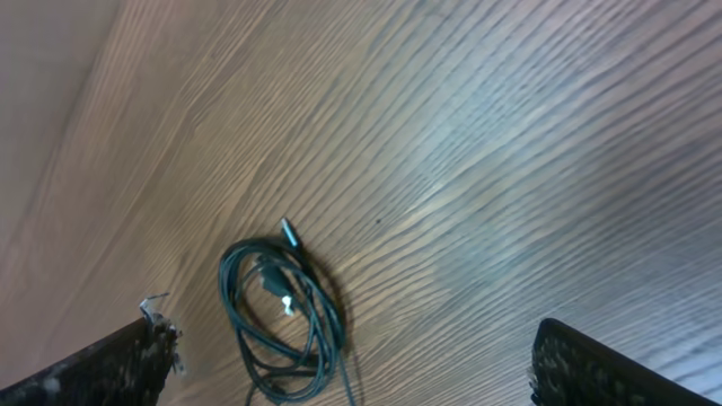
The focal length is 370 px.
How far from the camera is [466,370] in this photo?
0.28 m

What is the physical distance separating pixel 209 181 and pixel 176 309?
17.3 centimetres

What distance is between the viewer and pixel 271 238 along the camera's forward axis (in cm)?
35.2

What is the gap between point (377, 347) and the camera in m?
0.32

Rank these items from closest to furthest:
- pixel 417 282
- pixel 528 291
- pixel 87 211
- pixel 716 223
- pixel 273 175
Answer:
1. pixel 716 223
2. pixel 528 291
3. pixel 417 282
4. pixel 273 175
5. pixel 87 211

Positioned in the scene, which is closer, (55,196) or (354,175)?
(354,175)

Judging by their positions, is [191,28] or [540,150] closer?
[540,150]

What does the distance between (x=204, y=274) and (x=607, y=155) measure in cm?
38.6

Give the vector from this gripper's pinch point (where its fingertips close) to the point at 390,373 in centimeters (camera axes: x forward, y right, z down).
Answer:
(22.0, 2.9, 11.4)

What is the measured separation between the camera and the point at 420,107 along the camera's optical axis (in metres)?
0.27

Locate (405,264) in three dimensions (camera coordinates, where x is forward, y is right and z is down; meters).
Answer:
(0.294, 0.038, 0.051)

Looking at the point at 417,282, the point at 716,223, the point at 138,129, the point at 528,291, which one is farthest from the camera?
the point at 138,129

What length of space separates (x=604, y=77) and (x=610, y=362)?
0.21m

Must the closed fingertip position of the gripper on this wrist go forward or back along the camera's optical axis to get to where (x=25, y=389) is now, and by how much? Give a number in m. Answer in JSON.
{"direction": "back", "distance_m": 0.036}

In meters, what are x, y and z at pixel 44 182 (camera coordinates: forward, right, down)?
(0.533, -0.461, -0.028)

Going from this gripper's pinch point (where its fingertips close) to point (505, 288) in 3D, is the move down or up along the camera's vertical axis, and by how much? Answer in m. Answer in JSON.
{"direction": "down", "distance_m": 0.028}

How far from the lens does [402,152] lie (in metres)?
0.28

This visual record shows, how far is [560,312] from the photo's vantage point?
0.813 feet

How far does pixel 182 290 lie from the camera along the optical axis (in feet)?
1.39

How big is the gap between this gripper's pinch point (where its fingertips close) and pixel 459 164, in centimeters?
19.4

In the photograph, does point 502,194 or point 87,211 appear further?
point 87,211

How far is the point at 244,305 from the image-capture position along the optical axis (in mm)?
382

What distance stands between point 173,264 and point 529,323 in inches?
14.84

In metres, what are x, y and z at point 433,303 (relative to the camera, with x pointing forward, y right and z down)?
(0.288, 0.060, 0.081)

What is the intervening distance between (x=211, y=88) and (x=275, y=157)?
102 millimetres

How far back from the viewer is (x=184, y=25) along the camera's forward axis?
14.32 inches

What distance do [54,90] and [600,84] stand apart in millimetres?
564
